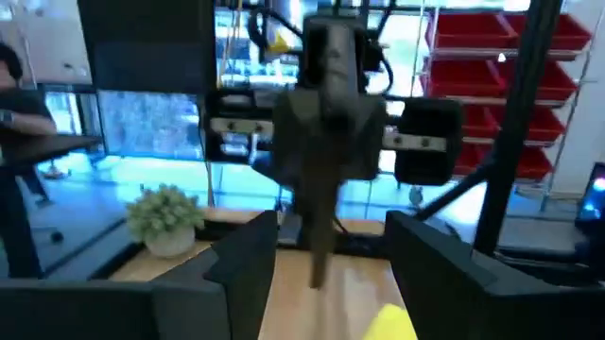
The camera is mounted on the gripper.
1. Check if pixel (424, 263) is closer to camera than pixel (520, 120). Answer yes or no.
Yes
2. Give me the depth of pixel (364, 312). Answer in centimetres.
53.3
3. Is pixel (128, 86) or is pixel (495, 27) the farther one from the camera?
pixel (128, 86)
